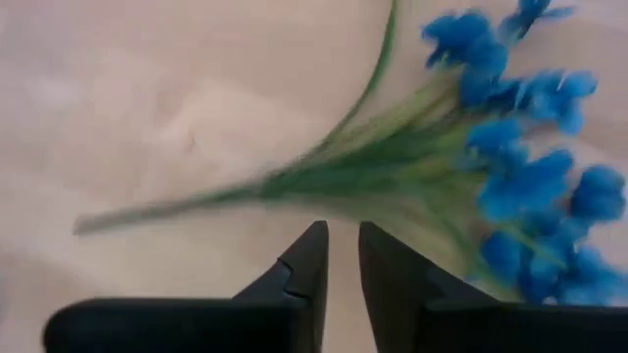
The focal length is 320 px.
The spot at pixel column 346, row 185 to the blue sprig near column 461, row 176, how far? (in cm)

It's about 6 cm.

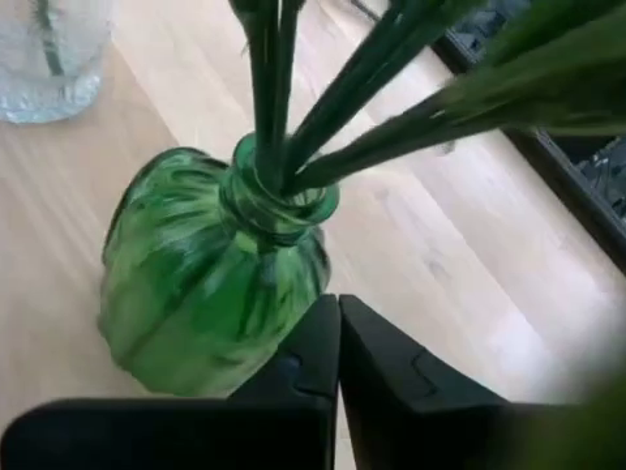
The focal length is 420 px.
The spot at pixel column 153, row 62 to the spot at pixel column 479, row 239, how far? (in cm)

It's about 22 cm.

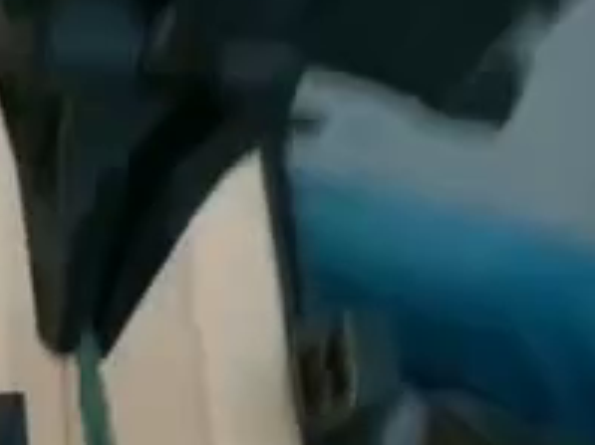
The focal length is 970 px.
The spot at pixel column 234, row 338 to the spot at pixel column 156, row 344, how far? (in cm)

It's about 4 cm.

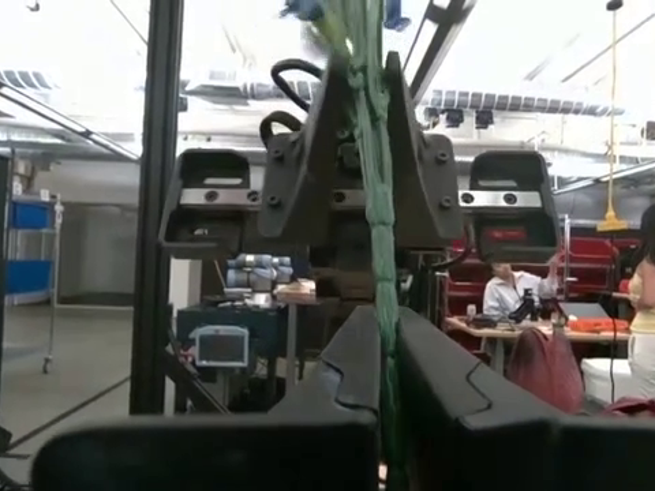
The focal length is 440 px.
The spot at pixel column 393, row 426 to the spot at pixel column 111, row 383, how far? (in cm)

It's about 415 cm.

